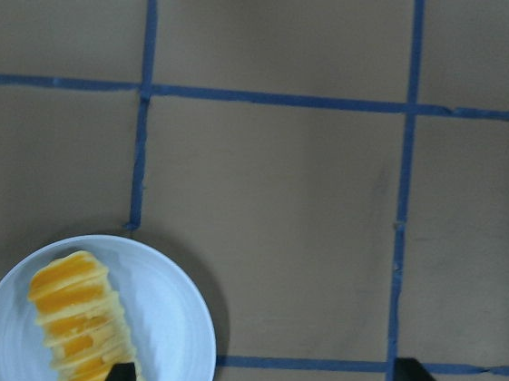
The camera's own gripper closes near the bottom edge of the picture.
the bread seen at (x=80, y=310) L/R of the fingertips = left
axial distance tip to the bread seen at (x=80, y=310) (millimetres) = 170
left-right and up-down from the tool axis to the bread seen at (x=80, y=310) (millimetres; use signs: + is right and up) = (-131, -35)
